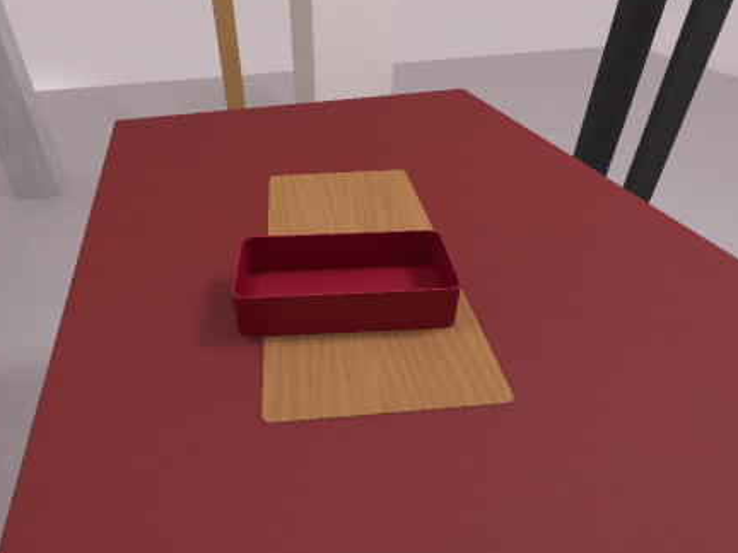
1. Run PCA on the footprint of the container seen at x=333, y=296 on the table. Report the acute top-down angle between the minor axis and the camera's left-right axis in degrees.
Roughly 83 degrees
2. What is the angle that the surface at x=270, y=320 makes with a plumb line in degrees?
Roughly 0 degrees
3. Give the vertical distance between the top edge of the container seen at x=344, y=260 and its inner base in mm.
Roughly 47 mm
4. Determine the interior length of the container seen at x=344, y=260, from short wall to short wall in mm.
Roughly 215 mm
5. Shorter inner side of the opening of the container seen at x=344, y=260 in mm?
Roughly 103 mm
